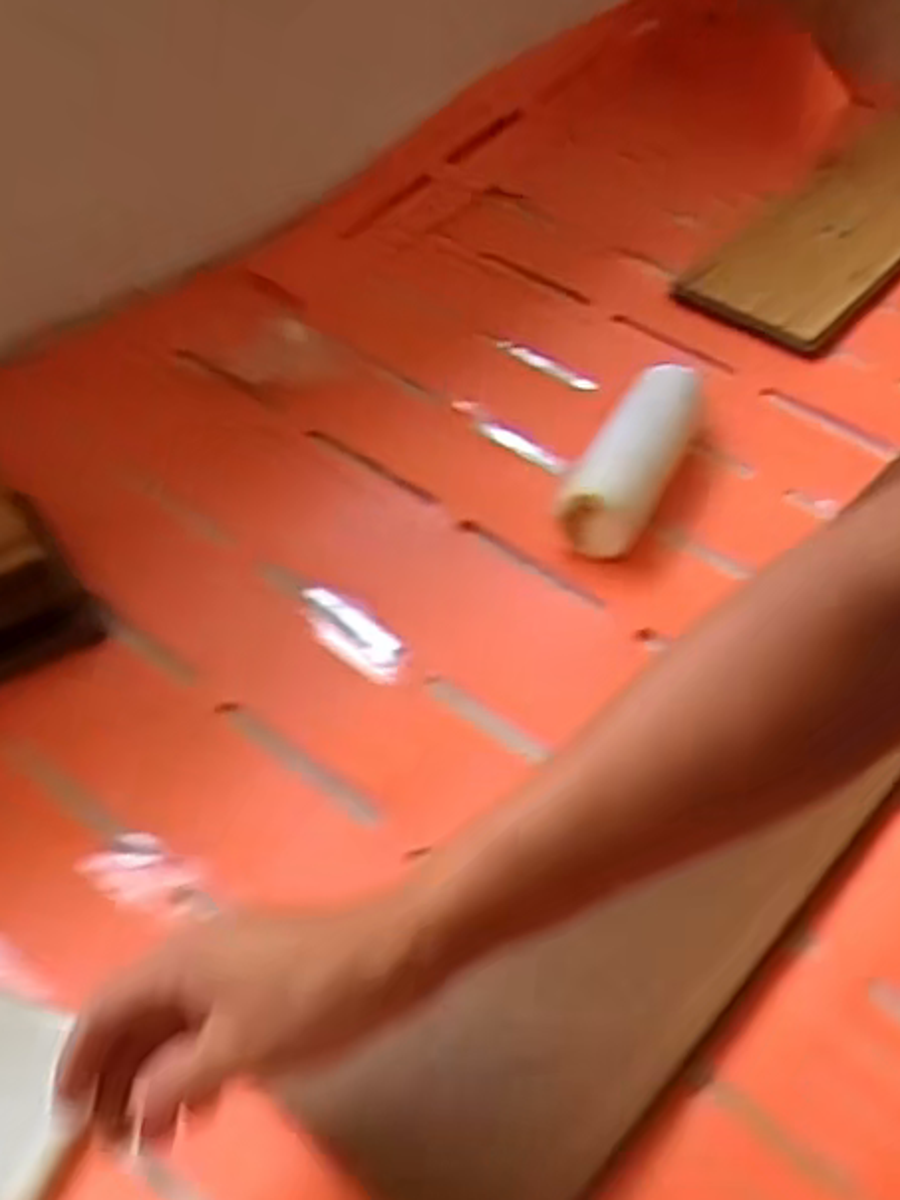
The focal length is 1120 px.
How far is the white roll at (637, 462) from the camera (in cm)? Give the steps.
Edge pixels: (685, 365), (579, 554)
Real span: about 17.0 cm
Span in pixels = sqrt((685 - 579)^2 + (554 - 365)^2) = 217 px
Depth = focal length * real span / span in pixels = 1120 * 17.0 / 217 = 87.7 cm
